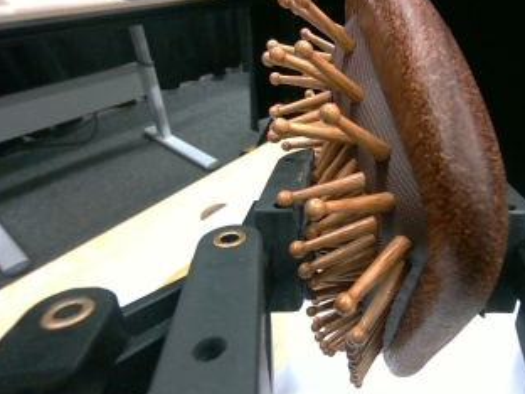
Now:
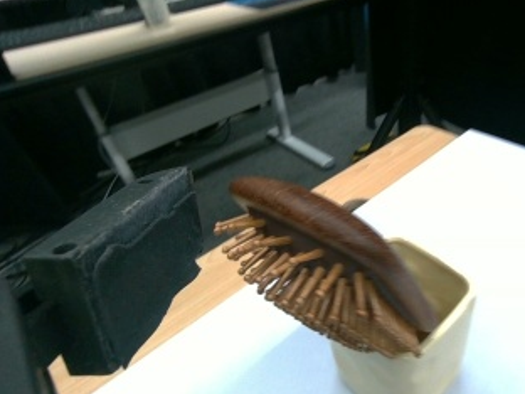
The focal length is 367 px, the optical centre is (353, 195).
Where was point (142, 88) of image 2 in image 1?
out of view
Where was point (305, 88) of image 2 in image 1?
[189, 84]
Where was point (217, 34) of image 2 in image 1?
[73, 22]
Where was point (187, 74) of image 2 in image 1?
[38, 60]
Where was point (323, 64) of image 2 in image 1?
[209, 61]
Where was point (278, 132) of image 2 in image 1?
[156, 130]
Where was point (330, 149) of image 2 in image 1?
[215, 149]
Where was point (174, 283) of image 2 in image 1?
on the gripper
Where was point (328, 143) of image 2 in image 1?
[213, 144]
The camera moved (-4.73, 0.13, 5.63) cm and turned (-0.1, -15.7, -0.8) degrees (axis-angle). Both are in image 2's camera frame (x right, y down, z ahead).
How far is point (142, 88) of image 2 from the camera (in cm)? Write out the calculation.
Same point in image 1: out of view, so can't triangulate
Estimated depth ≈ 163.2 cm
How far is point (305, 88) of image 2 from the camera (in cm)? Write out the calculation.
Same point in image 1: (189, 84)
Lens distortion: small
Corrected for the turn = (189, 84) rotated by (0.1, 15.7, 0.8) degrees = (300, 90)
Shift in x = 300 - 305 = -5 px, too small to triangulate
Estimated depth ≈ 245.3 cm
